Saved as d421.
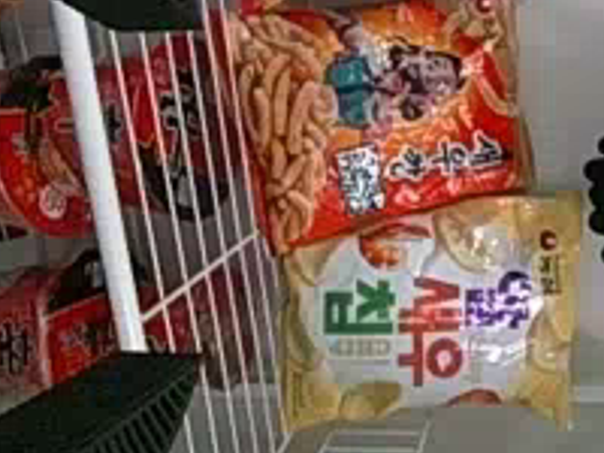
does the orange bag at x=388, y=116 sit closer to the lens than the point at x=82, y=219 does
yes
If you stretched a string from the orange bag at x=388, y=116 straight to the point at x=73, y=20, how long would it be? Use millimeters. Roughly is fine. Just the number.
215
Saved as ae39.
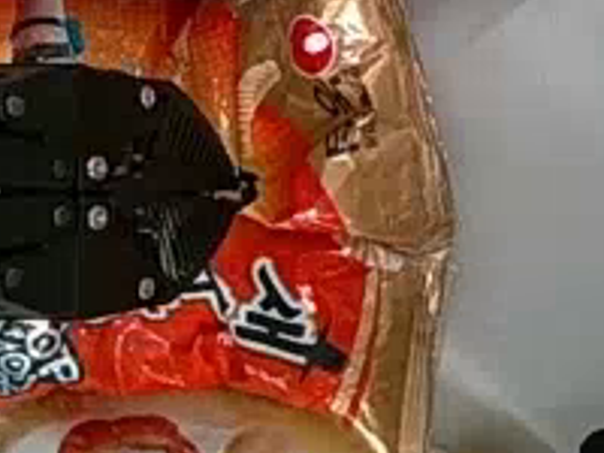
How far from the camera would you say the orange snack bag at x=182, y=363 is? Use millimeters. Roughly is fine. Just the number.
223
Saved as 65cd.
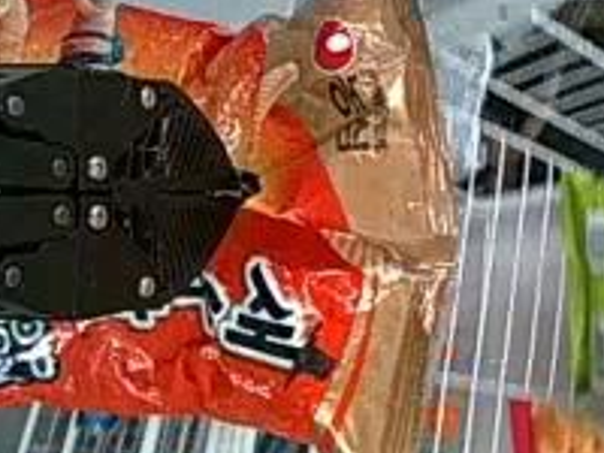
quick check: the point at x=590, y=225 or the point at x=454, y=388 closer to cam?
point at x=590, y=225
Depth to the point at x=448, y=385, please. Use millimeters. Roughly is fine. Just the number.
585
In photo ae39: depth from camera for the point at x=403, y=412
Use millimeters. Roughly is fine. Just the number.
197
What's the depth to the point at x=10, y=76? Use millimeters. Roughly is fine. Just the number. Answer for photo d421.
511
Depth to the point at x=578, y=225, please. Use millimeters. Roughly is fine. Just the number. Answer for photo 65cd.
421
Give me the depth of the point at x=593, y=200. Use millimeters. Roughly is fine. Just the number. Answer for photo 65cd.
413
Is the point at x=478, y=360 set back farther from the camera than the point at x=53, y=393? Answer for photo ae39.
no
